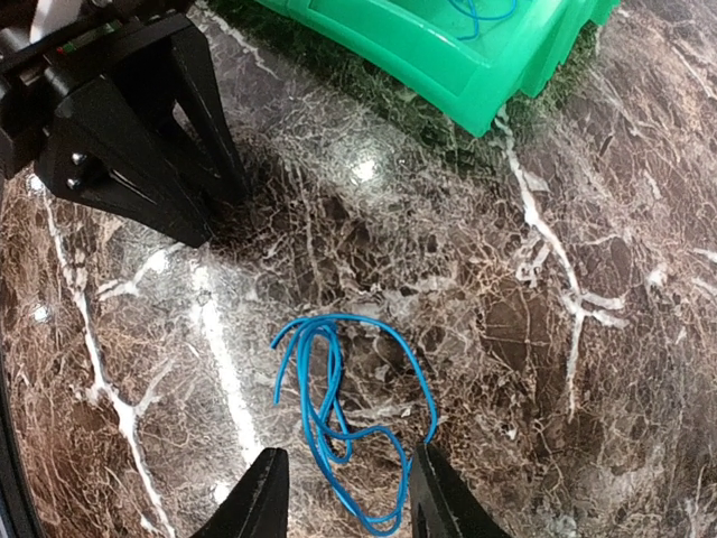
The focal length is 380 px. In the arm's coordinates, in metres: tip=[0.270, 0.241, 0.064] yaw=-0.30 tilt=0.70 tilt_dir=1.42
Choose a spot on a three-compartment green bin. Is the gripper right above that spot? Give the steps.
Three-compartment green bin: pixel (468, 77)
Going straight down, the gripper lands at: (366, 431)
Offset right in the image ~ 0.046 m
Offset up in the image ~ 0.132 m
Image right, in the arm's axes = (cos(yaw), sin(yaw)) = (cos(-0.30), sin(-0.30)) = (0.955, -0.296)
Image up, in the arm's axes = (-sin(yaw), cos(yaw)) = (0.296, 0.955)
Move = offset right * image right + offset up * image up = 0.046 * (0.955, -0.296) + 0.132 * (0.296, 0.955) = (0.083, 0.112) m
Target = tip + move = (0.270, 0.241) + (0.083, 0.112) = (0.353, 0.353) m
Length of the move = sqrt(0.083**2 + 0.112**2) = 0.139 m
Lined up (within 0.02 m)? 0.139 >= 0.02, so no
